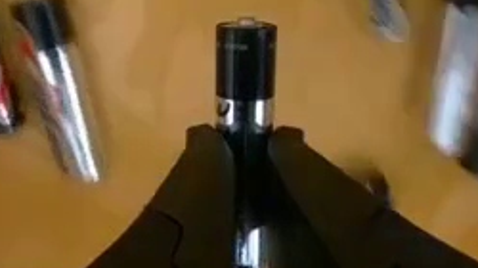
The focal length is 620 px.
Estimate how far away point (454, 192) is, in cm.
17.5
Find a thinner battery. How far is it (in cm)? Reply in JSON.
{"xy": [46, 31], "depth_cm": 15.4}
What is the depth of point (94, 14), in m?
0.16
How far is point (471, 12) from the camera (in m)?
0.15
